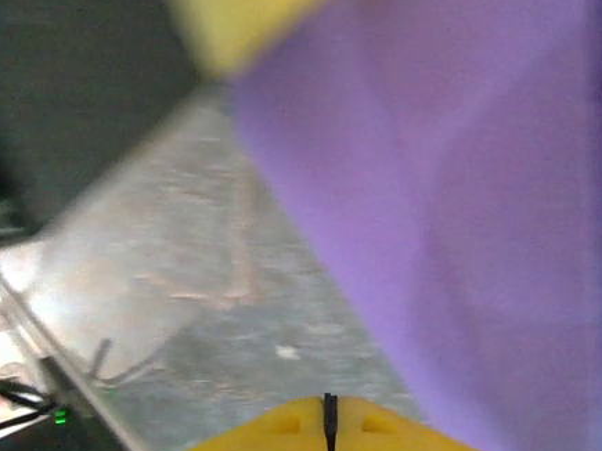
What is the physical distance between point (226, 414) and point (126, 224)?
0.09 meters

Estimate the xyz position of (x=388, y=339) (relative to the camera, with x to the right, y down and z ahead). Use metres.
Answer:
(0.018, 0.023, 0.110)

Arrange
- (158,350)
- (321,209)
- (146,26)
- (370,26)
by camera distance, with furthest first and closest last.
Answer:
(158,350) → (321,209) → (370,26) → (146,26)

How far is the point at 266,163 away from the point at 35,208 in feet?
0.20

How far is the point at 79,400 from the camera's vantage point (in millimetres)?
387

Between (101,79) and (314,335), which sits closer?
(101,79)

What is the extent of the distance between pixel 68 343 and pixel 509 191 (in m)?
0.37

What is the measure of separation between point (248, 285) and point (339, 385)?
1.56 inches

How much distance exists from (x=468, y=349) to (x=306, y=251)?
0.04m

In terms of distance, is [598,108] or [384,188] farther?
[384,188]

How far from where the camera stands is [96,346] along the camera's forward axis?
1.052 ft

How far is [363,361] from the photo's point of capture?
119 mm

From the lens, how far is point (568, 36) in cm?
6.6

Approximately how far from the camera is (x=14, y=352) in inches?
23.86

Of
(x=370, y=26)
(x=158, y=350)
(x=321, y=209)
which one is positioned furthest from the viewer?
(x=158, y=350)

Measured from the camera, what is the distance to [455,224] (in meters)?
0.09

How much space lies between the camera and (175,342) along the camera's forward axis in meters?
0.21

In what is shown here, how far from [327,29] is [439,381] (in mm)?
70

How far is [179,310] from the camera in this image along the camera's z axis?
20.0 cm

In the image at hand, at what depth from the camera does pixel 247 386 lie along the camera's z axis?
6.73 inches

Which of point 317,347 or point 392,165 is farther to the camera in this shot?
point 317,347

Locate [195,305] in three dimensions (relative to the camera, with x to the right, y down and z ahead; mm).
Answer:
(-35, 27, 185)

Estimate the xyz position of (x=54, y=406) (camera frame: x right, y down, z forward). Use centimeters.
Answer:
(-18.0, 13.3, 40.8)
